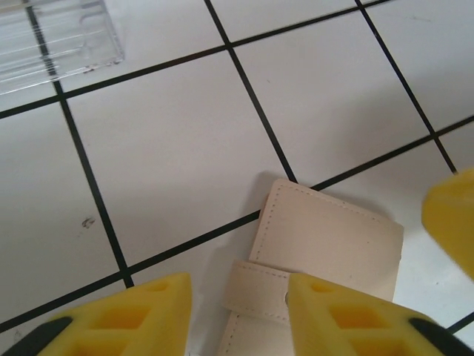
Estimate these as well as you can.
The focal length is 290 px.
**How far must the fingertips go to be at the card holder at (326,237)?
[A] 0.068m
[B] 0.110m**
A

